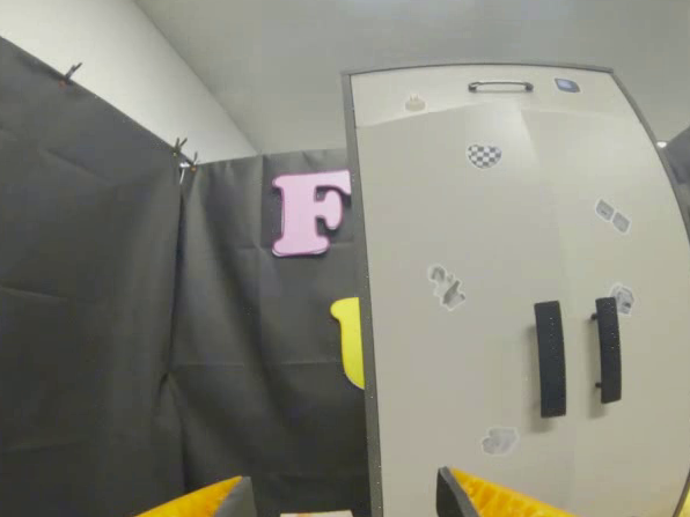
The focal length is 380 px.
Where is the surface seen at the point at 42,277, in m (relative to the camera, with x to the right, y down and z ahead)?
(-0.754, 0.028, 0.697)

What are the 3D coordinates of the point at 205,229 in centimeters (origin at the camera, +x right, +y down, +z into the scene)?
(-51.8, -13.1, 131.1)

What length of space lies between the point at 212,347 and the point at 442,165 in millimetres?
968

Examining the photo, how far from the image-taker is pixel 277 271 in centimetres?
125.3

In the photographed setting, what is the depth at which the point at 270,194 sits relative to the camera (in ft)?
4.532

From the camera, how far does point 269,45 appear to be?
2.295 meters

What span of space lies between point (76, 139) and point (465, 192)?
110.7cm

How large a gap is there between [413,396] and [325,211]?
0.998 metres

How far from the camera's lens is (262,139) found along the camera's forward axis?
11.608 ft

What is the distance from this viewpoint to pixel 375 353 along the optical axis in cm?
49.3

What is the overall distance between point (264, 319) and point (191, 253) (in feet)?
1.303

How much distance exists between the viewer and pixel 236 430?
1.034 meters

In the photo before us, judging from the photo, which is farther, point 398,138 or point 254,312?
point 254,312

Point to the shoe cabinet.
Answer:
(521, 334)

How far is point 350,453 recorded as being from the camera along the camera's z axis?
1019 mm

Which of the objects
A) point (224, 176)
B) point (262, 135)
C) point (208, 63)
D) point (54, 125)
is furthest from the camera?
point (262, 135)

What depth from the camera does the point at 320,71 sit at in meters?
2.618

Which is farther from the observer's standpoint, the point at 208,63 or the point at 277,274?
the point at 208,63
